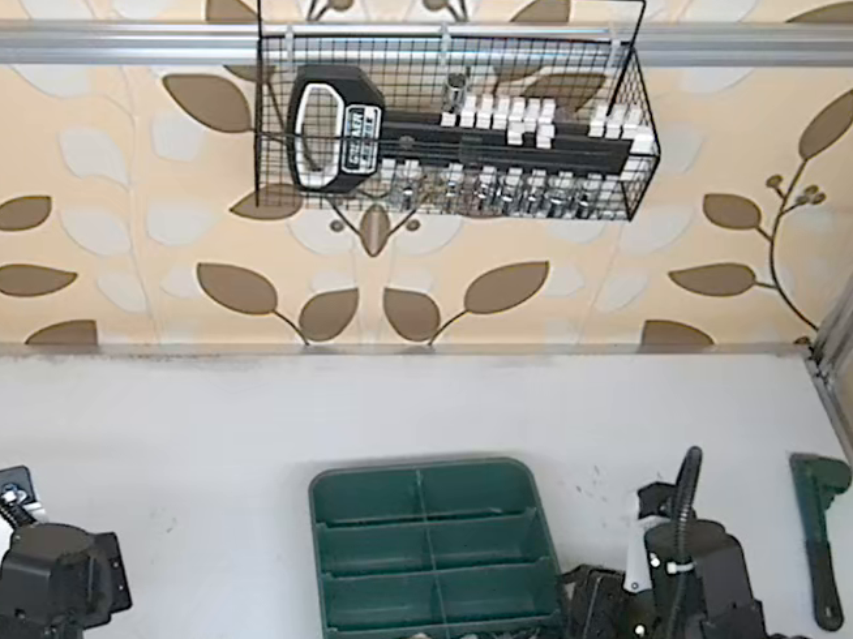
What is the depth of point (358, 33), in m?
0.914
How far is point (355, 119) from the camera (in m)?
0.836
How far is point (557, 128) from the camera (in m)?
0.827
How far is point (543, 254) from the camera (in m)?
1.159
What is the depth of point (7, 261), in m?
1.151
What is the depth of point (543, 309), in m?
1.211
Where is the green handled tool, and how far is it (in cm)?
(814, 480), 107.3 cm
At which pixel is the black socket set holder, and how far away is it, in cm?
(342, 131), 84.9 cm
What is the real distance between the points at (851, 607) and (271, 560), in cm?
60.1
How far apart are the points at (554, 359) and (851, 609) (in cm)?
44.0
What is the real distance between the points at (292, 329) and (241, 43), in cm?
40.2
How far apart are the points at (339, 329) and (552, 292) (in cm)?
27.1
